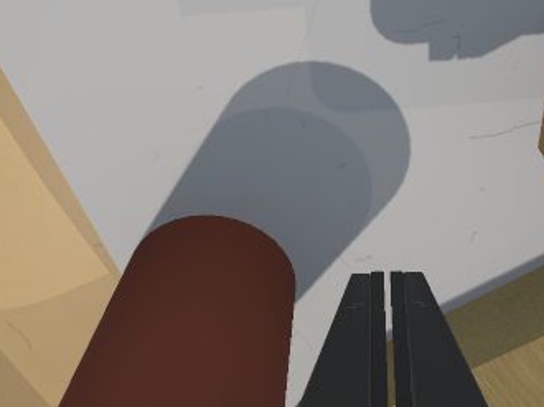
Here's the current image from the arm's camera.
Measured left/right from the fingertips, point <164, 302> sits 41 millimetres left.
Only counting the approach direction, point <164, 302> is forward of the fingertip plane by 15 millimetres.
